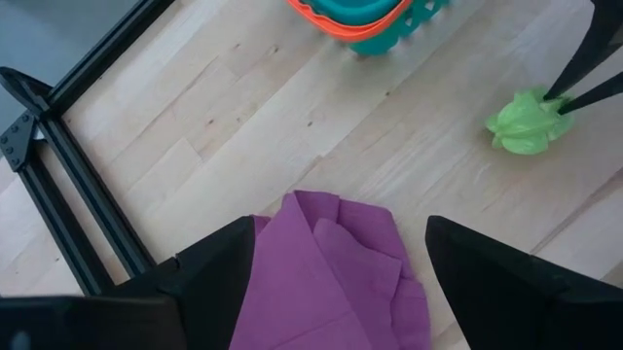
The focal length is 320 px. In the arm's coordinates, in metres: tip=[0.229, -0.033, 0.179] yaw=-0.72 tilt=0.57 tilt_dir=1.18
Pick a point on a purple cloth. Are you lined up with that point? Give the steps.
Purple cloth: at (336, 297)
Where the gripper would land: (367, 235)
Offset right in the picture ~ -0.021 m
Offset up in the picture ~ -0.045 m
Picture right, in the arm's axes = (cos(yaw), sin(yaw)) = (cos(-0.72), sin(-0.72)) = (0.752, -0.659)
Picture up, in the arm's axes = (-sin(yaw), cos(yaw)) = (0.659, 0.752)
Move = offset right * picture right + offset up * picture up = -0.021 * (0.752, -0.659) + (-0.045) * (0.659, 0.752) = (-0.045, -0.020) m
Goal = tip + move = (0.229, -0.033) + (-0.045, -0.020) = (0.184, -0.053) m
Length of the move = sqrt((-0.045)**2 + (-0.020)**2) = 0.049 m
Lined up (within 0.02 m)? 0.049 >= 0.02, so no
